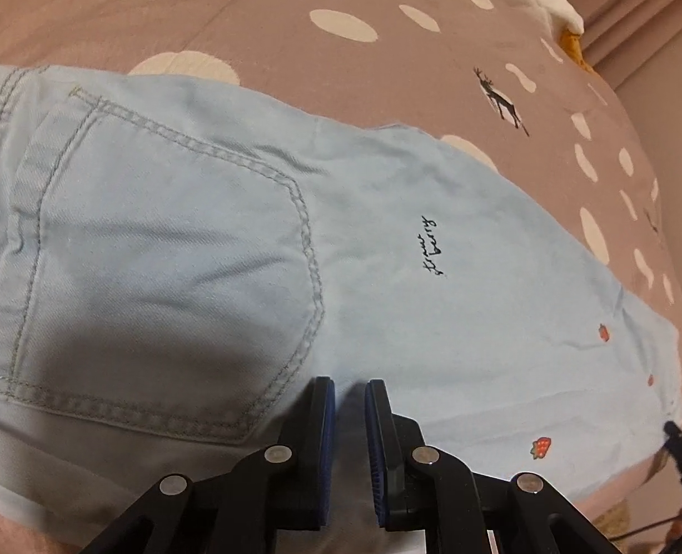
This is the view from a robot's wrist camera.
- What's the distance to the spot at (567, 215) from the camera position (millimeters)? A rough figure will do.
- From the lens, the spot at (567, 215) is about 280 millimetres away.
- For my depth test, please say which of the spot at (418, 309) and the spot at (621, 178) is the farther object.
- In terms of distance to the camera, between the spot at (418, 309) and the spot at (621, 178) the larger belongs to the spot at (621, 178).
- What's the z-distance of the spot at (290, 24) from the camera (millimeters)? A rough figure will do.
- The depth of the spot at (290, 24) is 218 millimetres.
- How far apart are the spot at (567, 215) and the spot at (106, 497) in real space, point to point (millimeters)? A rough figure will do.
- Going straight from the spot at (567, 215) to the spot at (106, 497) covers 383 millimetres.
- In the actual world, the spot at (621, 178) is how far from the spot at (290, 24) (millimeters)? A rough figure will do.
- distance from the spot at (621, 178) to the spot at (290, 24) is roughly 689 millimetres
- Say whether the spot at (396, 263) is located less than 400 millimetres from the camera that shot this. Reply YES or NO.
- YES
